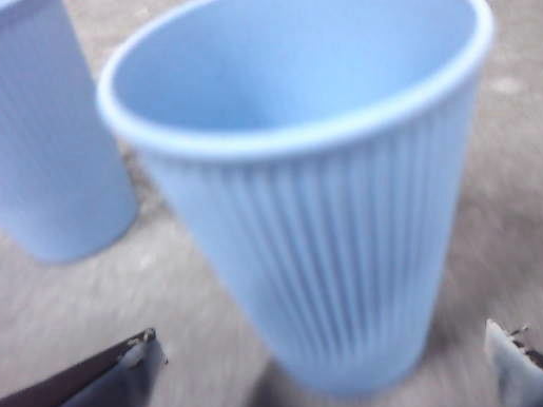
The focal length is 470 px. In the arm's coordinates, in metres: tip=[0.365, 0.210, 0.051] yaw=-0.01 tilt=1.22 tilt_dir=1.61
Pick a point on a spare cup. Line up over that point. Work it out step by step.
Spare cup: at (46, 138)
Where the gripper would land: (328, 343)
Error right in the image ~ -0.104 m
Error up in the image ~ 0.079 m
Image right, in the arm's axes = (cos(yaw), sin(yaw)) = (cos(-0.01), sin(-0.01)) = (1.000, -0.010)
Image up, in the arm's axes = (-sin(yaw), cos(yaw)) = (0.010, 1.000)
Move = error right * image right + error up * image up = -0.104 * (1.000, -0.010) + 0.079 * (0.010, 1.000) = (-0.103, 0.080) m
Target = tip + move = (0.365, 0.210) + (-0.103, 0.080) = (0.262, 0.290) m
Distance to move = sqrt((-0.103)**2 + 0.080**2) = 0.130 m
Already lined up (within 0.02 m)? 0.130 >= 0.02, so no
